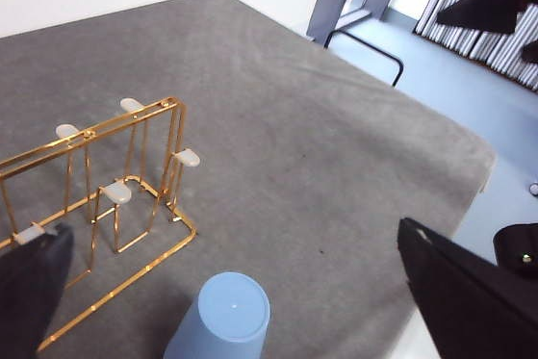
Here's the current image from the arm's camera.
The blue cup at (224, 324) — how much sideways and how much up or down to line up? 1.1 cm left, then 19.2 cm down
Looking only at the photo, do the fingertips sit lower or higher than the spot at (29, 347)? higher
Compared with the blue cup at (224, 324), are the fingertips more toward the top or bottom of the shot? top
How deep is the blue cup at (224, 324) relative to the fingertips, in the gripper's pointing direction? approx. 16.1 cm
